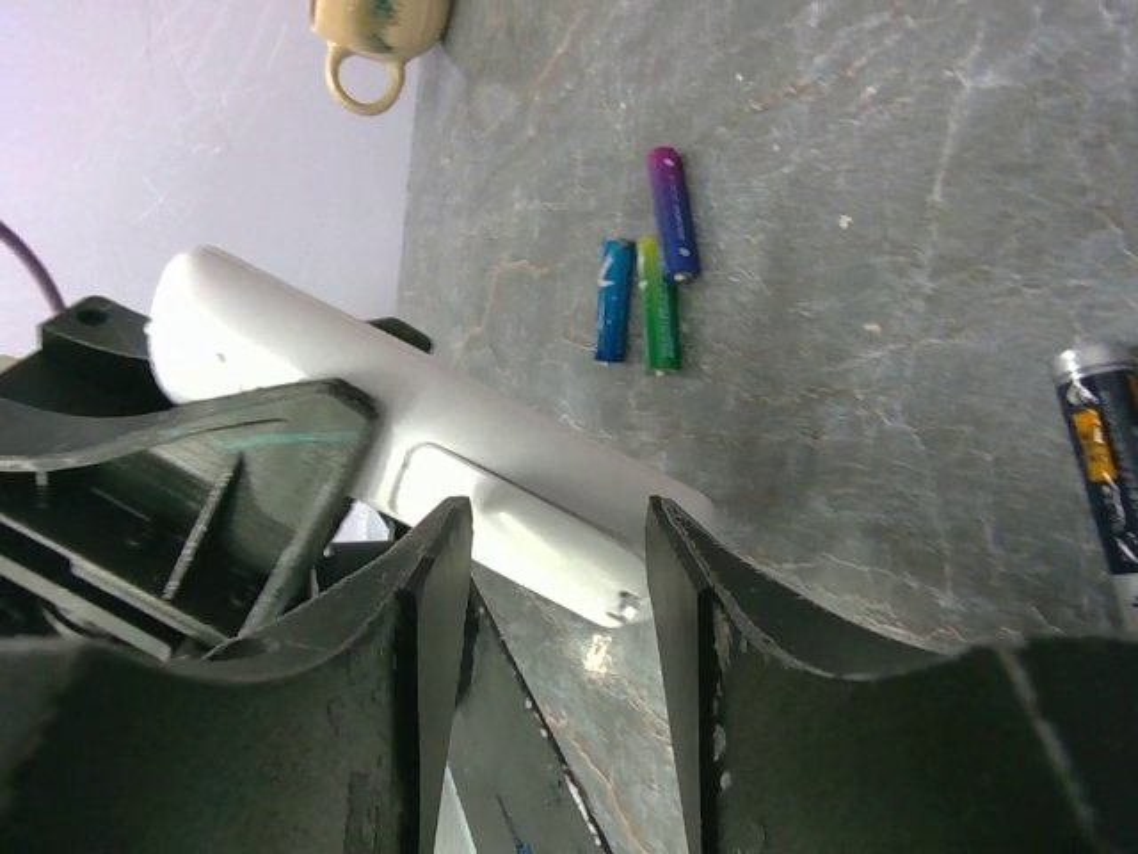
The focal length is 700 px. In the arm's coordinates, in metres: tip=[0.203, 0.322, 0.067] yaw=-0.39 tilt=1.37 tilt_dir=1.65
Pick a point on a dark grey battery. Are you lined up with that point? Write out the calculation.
Dark grey battery: at (1096, 378)
Going straight down, the gripper lands at: (588, 513)
Offset right in the image ≈ 0.081 m
Offset up in the image ≈ 0.015 m
Image right, in the arm's axes = (cos(yaw), sin(yaw)) = (cos(-0.39), sin(-0.39)) = (0.925, -0.380)
Image up, in the arm's axes = (-sin(yaw), cos(yaw)) = (0.380, 0.925)
Move = offset right × image right + offset up × image up = 0.081 × (0.925, -0.380) + 0.015 × (0.380, 0.925) = (0.081, -0.017) m
Target = tip + move = (0.203, 0.322) + (0.081, -0.017) = (0.284, 0.305) m
Length of the move = √(0.081² + (-0.017)²) = 0.083 m
Lined up (within 0.02 m)? 0.083 ≥ 0.02, so no
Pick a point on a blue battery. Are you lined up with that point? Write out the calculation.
Blue battery: at (617, 253)
Going straight down, the gripper lands at: (588, 513)
Offset right in the image ≈ -0.057 m, after correcting for the viewing angle (in raw pixels, the point is right of the landing spot)
Offset up in the image ≈ 0.090 m
Image right, in the arm's axes = (cos(yaw), sin(yaw)) = (cos(-0.39), sin(-0.39)) = (0.925, -0.380)
Image up, in the arm's axes = (-sin(yaw), cos(yaw)) = (0.380, 0.925)
Move = offset right × image right + offset up × image up = -0.057 × (0.925, -0.380) + 0.090 × (0.380, 0.925) = (-0.019, 0.105) m
Target = tip + move = (0.203, 0.322) + (-0.019, 0.105) = (0.184, 0.427) m
Length of the move = √((-0.019)² + 0.105²) = 0.107 m
Lined up (within 0.02 m)? 0.107 ≥ 0.02, so no
